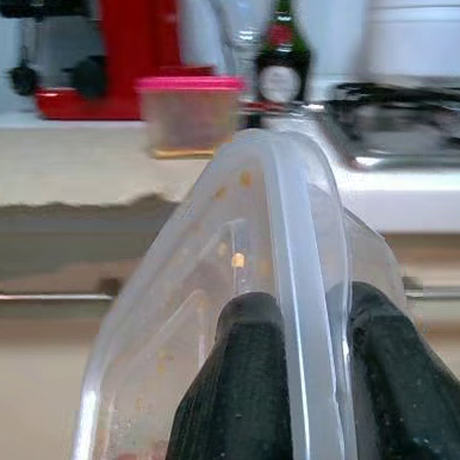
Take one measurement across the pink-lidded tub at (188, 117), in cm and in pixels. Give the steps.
True span ≈ 8.7 cm
Opposite edges: (145, 117), (237, 117)
Span in the image = 237 − 145 = 92 px
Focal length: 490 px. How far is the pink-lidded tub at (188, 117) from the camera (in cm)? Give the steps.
Distance = focal length × true span / span in the image = 490 × 8.7 / 92 = 46.3 cm
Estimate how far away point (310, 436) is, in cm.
6.9
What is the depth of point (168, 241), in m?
0.19
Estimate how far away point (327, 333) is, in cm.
7.9
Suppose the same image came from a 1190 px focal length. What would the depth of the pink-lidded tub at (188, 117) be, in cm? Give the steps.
Distance = focal length × true span / span in the image = 1190 × 8.7 / 92 = 112.5 cm
